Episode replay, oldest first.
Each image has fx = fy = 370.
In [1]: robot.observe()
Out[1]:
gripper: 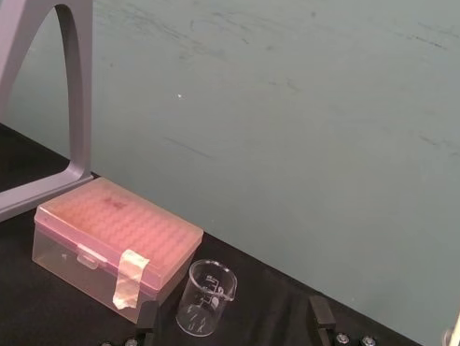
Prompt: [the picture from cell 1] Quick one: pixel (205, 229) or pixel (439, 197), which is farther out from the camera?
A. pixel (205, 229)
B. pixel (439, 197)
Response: A

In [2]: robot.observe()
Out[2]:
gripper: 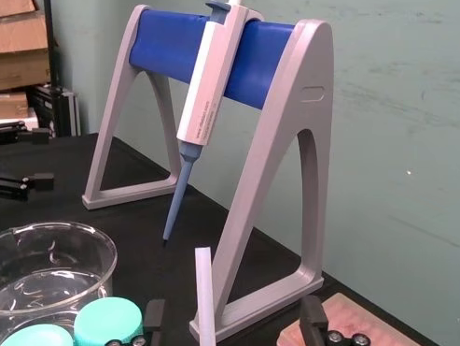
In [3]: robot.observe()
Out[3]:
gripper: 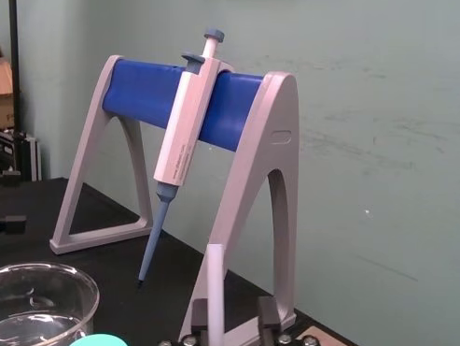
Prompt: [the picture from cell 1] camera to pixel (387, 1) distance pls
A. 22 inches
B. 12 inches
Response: A

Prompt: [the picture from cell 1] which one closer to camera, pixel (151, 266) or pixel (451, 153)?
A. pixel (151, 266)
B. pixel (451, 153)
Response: A

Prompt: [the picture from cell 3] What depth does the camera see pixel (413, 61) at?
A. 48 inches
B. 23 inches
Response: B

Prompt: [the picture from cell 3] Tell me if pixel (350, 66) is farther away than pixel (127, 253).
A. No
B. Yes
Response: B

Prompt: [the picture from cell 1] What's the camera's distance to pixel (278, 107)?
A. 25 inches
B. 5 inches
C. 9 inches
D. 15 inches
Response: A

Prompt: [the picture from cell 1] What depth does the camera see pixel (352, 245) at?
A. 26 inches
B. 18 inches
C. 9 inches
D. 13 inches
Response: A

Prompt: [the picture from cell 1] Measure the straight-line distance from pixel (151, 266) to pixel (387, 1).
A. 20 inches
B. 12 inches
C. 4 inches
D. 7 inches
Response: A

